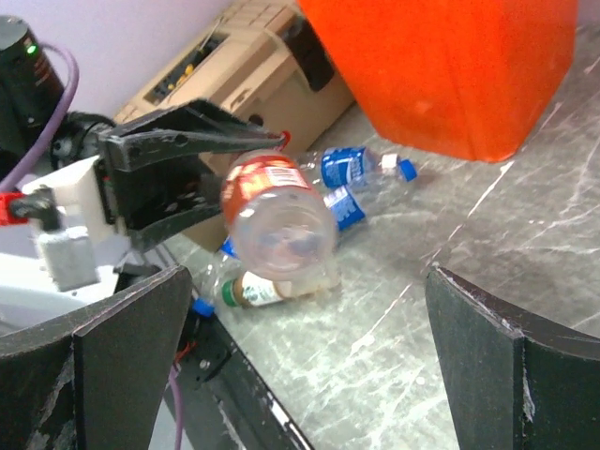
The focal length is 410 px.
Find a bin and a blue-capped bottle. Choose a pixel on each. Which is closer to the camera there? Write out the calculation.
Bin: at (452, 66), depth: about 43.6 cm
Blue-capped bottle: at (334, 168), depth: about 60.6 cm
Compare the depths: 43.6 < 60.6
Closer: bin
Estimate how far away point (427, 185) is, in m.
0.58
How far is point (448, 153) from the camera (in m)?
0.59
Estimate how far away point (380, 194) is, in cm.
59.6
